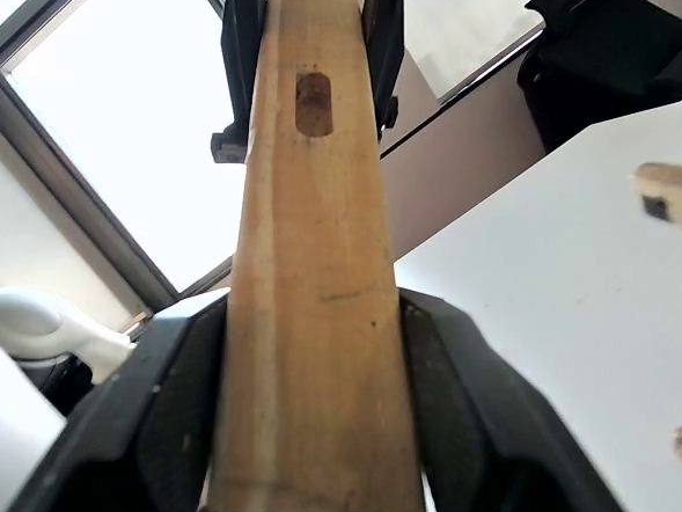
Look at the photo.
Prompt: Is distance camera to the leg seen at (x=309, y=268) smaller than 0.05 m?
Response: nope

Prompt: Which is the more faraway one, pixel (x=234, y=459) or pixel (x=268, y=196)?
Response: pixel (x=268, y=196)

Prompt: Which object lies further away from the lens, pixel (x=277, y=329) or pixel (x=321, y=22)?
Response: pixel (x=321, y=22)

